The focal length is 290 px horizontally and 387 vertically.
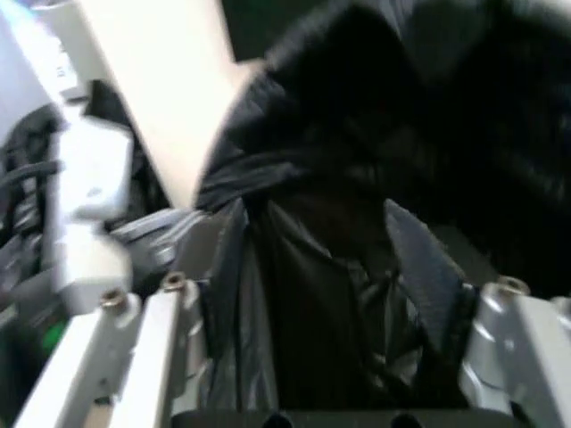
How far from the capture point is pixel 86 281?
145 millimetres

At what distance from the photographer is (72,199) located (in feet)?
0.532

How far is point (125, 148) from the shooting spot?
17.7cm

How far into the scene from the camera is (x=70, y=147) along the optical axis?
16.7 cm

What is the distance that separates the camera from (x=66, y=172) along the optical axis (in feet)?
0.538

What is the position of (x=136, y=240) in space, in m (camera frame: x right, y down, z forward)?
(-0.086, 0.011, 0.169)

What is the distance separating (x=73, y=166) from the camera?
16.6cm

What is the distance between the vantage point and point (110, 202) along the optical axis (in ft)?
0.552

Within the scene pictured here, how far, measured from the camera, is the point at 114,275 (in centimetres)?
15.3

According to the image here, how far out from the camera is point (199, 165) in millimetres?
752
